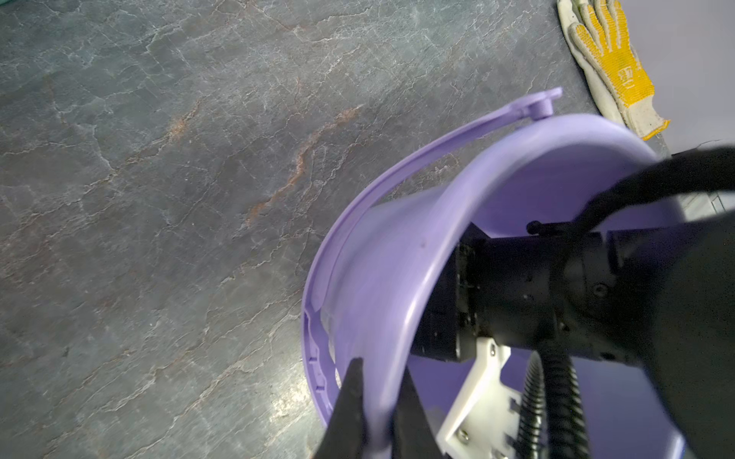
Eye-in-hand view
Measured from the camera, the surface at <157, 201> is 23cm away.
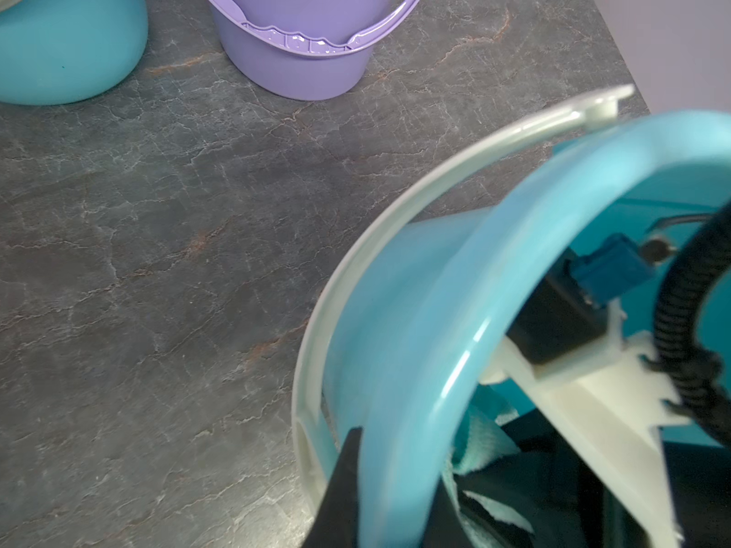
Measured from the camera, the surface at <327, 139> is 32cm away.
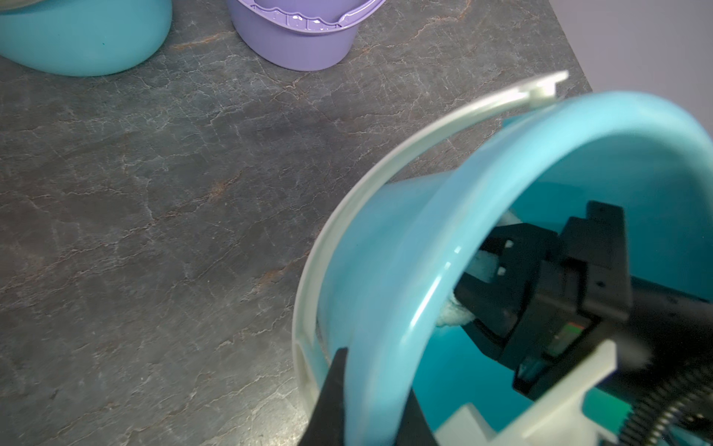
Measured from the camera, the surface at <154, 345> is 22cm away.
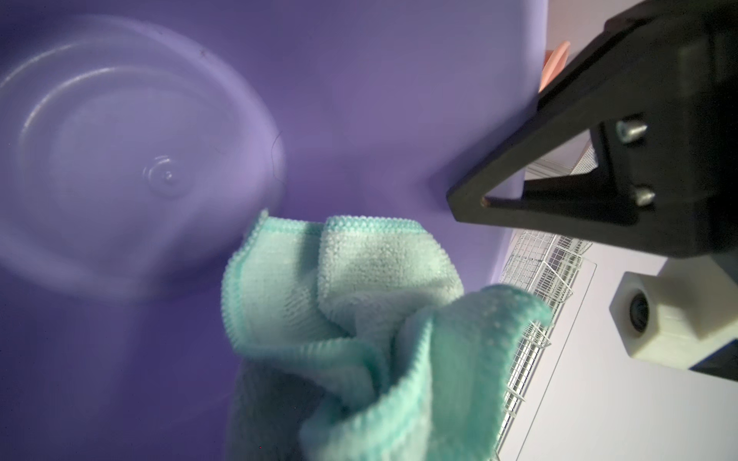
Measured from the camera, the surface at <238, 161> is 16cm away.
